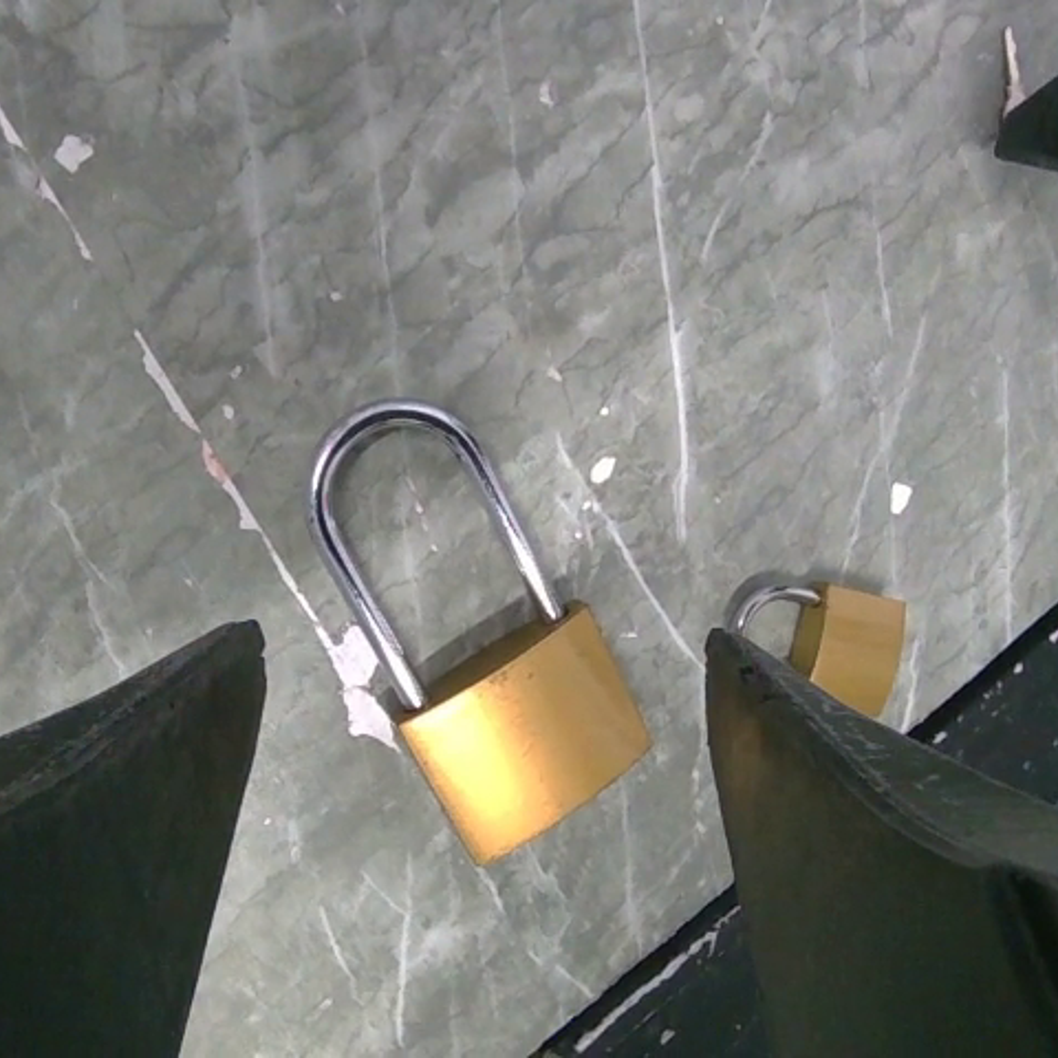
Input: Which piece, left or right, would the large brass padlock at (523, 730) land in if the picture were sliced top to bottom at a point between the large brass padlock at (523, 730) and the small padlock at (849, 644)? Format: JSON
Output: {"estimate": "left"}
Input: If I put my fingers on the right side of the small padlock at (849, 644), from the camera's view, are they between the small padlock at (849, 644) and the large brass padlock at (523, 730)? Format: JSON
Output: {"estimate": "no"}
